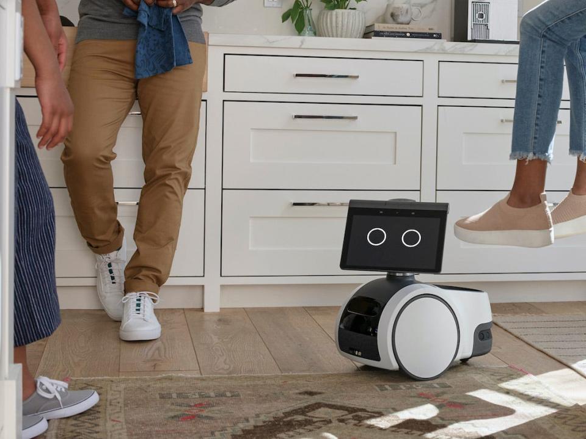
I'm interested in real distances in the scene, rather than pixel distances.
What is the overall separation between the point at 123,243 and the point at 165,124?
442mm

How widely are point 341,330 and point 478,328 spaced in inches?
13.4

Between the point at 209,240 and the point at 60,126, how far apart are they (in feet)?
4.59

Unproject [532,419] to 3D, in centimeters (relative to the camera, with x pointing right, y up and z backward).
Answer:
(47, -39, -147)

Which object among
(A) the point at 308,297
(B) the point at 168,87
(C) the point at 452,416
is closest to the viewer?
(C) the point at 452,416

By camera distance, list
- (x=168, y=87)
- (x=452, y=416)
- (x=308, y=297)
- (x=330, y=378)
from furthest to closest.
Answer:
(x=308, y=297) → (x=168, y=87) → (x=330, y=378) → (x=452, y=416)

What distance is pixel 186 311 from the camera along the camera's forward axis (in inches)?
103

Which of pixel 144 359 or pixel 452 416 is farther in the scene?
pixel 144 359

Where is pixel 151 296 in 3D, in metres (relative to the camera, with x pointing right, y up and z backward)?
(-0.44, -0.24, -2.34)

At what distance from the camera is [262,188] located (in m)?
2.61

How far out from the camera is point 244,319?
8.18 feet

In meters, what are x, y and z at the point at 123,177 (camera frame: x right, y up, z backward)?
(-0.57, 0.14, -2.51)

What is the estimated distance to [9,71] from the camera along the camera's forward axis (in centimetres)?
102

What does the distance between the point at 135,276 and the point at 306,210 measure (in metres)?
0.65

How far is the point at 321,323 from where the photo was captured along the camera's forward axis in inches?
96.3

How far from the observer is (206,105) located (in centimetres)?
256

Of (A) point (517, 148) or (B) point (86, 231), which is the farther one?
(B) point (86, 231)

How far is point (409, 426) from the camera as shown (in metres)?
1.42

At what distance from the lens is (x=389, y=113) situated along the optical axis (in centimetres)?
267

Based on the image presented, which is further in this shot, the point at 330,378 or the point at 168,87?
the point at 168,87

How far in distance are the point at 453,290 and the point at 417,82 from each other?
110cm

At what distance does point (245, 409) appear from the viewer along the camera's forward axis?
59.5 inches

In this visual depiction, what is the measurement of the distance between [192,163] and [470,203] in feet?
3.34
